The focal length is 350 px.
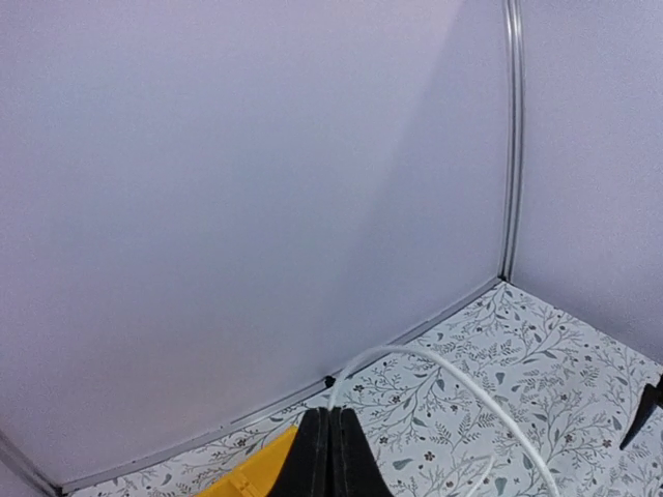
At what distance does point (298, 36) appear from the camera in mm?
428

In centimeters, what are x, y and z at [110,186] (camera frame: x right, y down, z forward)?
(-26.8, -7.0, 37.5)

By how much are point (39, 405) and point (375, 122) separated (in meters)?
0.712

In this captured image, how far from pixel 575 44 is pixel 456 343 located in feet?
2.241

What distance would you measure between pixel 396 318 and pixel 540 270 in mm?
421

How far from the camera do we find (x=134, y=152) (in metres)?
0.378

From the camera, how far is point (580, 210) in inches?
25.67

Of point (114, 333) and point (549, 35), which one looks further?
point (549, 35)

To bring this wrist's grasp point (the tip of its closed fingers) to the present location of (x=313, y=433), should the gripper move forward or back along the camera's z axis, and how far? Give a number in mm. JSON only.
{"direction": "back", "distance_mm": 17}

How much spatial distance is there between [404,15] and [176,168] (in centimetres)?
43.5

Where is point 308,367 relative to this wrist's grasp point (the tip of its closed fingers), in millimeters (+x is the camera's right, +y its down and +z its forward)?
(-39, 182, 550)

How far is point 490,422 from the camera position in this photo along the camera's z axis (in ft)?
1.654

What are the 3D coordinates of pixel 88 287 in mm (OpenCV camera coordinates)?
(-319, 58, 394)

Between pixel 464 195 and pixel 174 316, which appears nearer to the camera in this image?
pixel 174 316

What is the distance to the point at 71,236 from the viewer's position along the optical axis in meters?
0.366

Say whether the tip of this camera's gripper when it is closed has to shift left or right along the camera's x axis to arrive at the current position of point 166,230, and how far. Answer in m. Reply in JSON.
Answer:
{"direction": "left", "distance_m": 0.213}

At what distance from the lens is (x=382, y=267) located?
0.653m

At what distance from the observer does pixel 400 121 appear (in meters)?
0.563

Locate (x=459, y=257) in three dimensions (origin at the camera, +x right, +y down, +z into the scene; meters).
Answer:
(0.300, 0.031, 0.772)

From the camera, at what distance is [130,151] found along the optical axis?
374mm

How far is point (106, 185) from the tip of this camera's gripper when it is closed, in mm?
409

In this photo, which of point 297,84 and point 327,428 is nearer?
point 327,428

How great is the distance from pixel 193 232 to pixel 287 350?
10.86 inches

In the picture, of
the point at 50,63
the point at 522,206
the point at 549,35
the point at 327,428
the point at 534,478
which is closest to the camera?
the point at 327,428

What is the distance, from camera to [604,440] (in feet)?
1.316

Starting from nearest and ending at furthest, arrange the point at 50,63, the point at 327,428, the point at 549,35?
the point at 327,428 < the point at 50,63 < the point at 549,35

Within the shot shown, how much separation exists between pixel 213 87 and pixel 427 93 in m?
0.370
